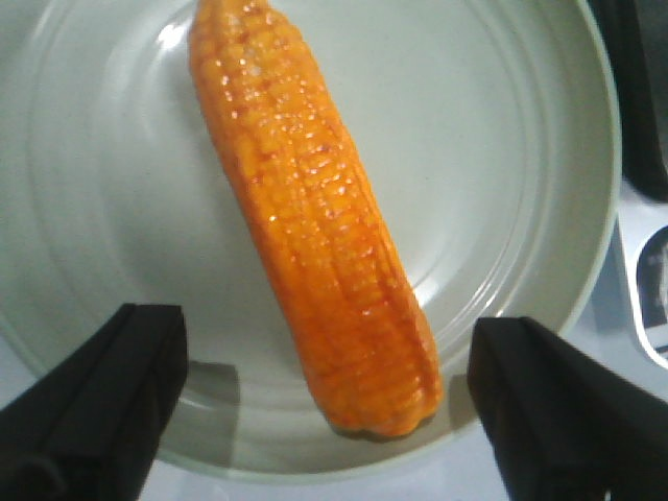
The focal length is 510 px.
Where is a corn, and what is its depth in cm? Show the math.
Pixel: (284, 145)
Edge pixels: (253, 236), (371, 190)
Size in the image = sqrt((371 - 253)^2 + (236 - 190)^2) = 127 px
Physical size: about 3.5 cm
Distance = focal length * physical size / size in the image = 510 * 3.5 / 127 = 14.1 cm
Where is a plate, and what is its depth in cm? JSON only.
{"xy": [476, 103], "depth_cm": 18.6}
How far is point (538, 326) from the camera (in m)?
0.102
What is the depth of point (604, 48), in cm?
17.2
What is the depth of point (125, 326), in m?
0.099
